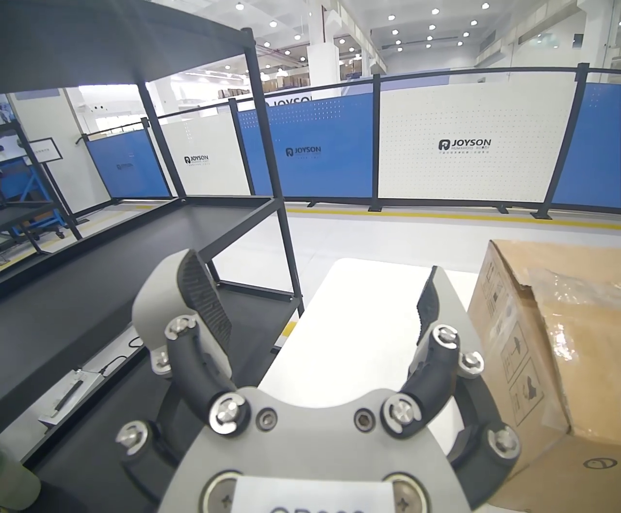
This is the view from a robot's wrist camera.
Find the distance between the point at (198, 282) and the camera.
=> Somewhere near 10.2 centimetres.
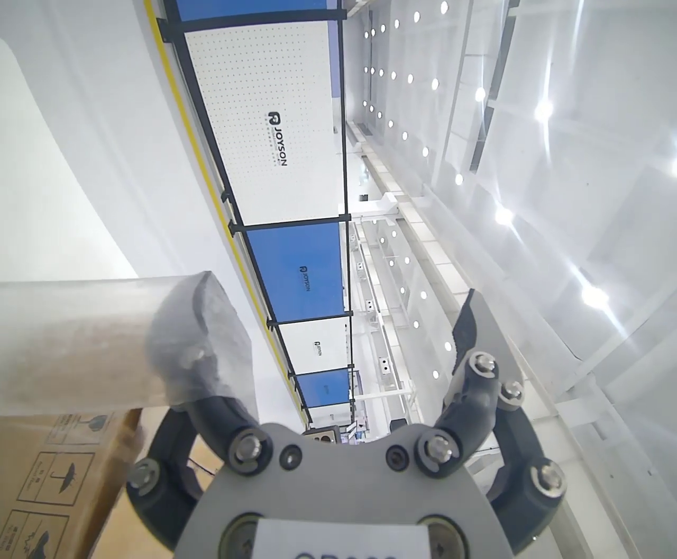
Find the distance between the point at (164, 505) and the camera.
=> Somewhere near 5.9 centimetres.
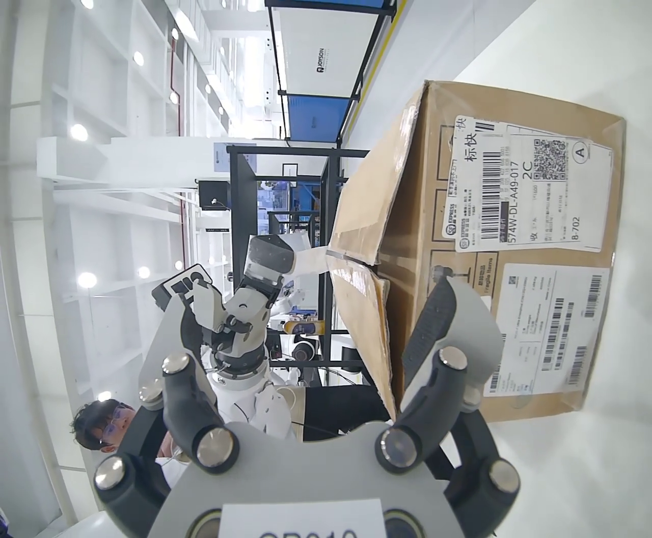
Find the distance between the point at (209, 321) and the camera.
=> Somewhere near 20.3 centimetres.
